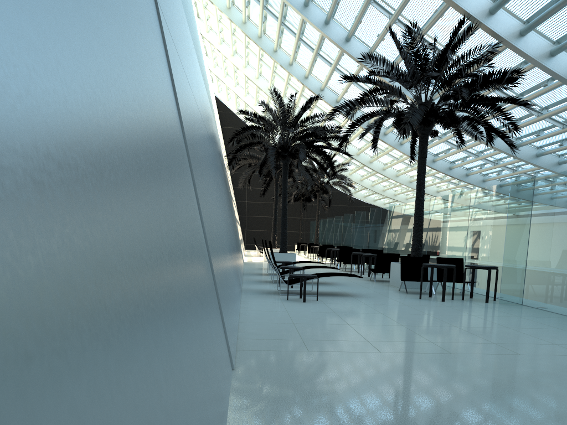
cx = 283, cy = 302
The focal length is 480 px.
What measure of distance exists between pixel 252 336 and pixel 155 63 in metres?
3.54

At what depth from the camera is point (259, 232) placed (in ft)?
141

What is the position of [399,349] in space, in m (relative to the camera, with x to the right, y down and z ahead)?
(1.35, 0.55, 5.63)

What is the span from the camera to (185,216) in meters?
3.22

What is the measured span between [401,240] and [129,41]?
16840mm

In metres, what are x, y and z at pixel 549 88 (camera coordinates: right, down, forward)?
(7.58, -6.10, 13.79)

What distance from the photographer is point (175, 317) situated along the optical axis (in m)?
2.11

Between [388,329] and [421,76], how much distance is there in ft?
25.9

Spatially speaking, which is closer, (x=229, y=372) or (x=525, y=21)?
(x=229, y=372)

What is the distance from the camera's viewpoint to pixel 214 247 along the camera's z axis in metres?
5.09

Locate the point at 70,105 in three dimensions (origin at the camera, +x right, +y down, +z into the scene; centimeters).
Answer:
(-54, -49, 121)

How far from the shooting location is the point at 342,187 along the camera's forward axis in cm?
3179

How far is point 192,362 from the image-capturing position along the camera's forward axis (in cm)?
232

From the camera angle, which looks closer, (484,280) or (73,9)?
(73,9)

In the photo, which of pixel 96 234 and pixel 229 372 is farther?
pixel 229 372

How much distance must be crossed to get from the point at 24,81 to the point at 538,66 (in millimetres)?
14742

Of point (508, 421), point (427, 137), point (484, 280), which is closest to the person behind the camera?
point (508, 421)

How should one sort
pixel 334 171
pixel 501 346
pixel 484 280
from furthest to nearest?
pixel 334 171 > pixel 484 280 > pixel 501 346

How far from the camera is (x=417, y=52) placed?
11.9 metres

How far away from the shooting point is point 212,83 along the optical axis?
133ft

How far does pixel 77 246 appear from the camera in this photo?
107 centimetres

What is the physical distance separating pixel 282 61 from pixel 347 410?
23.4m

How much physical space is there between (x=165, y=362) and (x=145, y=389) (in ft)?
1.10
